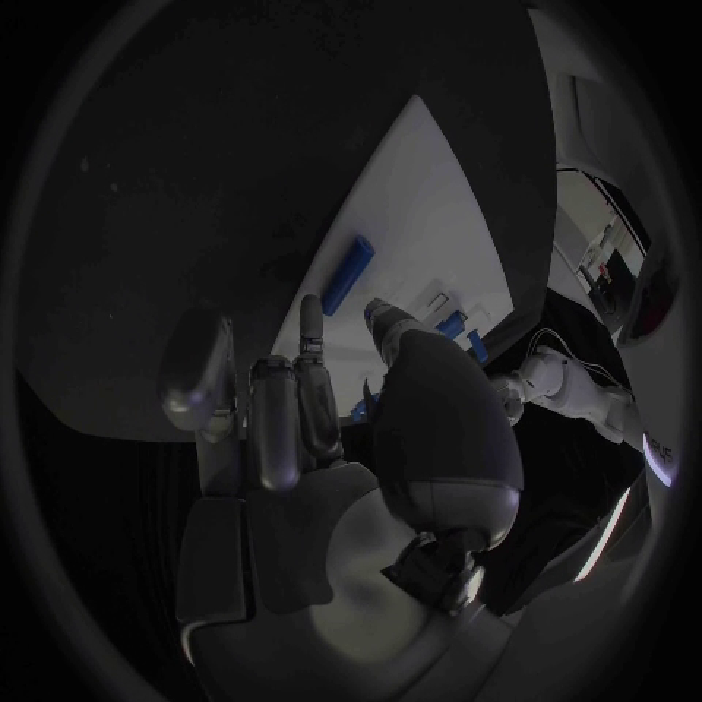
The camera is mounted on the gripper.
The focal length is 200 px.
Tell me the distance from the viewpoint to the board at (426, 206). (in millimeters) 104
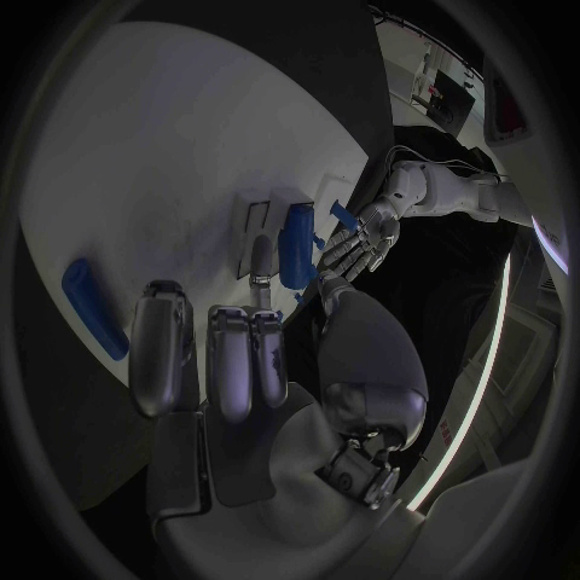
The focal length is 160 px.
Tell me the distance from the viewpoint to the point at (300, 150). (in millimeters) 111
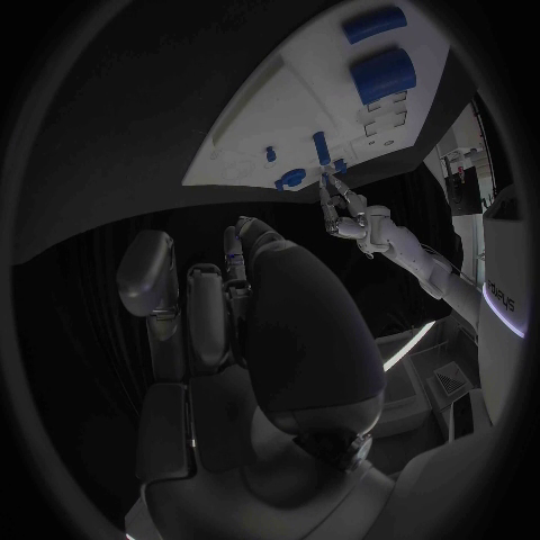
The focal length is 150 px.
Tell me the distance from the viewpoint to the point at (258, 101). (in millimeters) 104
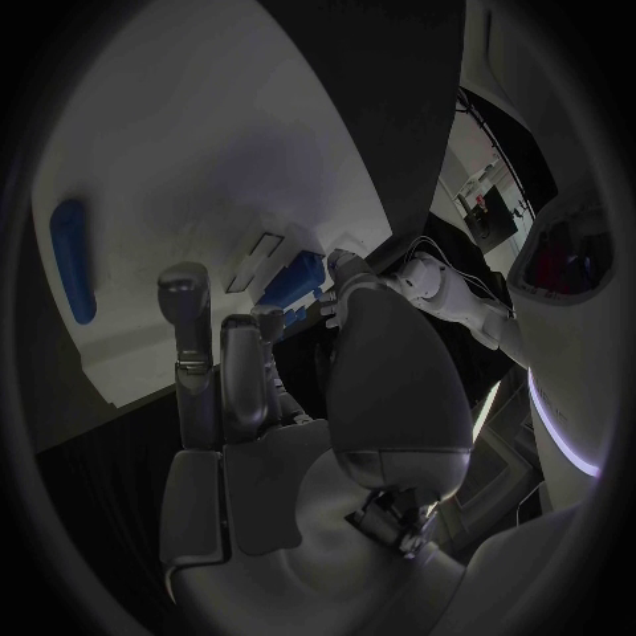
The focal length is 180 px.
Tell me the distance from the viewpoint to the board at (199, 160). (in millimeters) 52
